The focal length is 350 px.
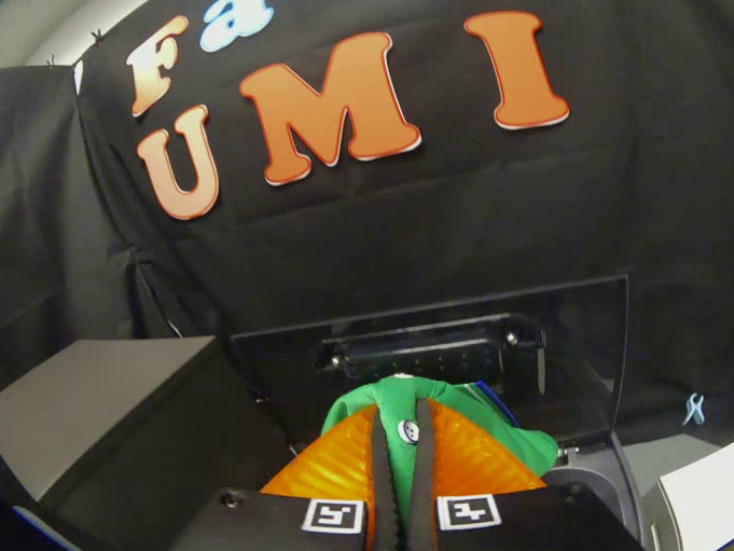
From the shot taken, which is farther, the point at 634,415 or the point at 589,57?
the point at 634,415

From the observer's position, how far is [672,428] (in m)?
0.758

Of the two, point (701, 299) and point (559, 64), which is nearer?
point (559, 64)

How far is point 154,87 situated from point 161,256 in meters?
0.658

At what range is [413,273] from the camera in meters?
0.823

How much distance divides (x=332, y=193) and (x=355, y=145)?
13.9 cm

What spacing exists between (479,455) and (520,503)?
3.2 cm

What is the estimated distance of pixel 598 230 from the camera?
2.141 feet

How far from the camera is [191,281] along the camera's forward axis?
1.118 m

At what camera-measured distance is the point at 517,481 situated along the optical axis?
7.7 centimetres

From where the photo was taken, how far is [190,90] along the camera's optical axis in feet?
2.581

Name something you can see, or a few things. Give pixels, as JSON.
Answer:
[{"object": "dark handle bar", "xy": [431, 349]}, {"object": "washer lid", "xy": [565, 344]}, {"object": "green cloth", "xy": [490, 427]}, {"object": "grey box", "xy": [100, 398]}]

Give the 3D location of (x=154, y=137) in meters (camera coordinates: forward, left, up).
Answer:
(0.881, 0.682, 0.480)

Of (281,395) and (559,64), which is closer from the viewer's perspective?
(281,395)

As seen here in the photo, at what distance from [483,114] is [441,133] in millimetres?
101

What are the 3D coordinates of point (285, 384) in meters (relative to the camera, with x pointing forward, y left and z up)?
(0.367, 0.092, -0.137)

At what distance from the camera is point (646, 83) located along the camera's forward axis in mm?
473

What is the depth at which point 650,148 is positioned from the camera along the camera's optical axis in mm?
535
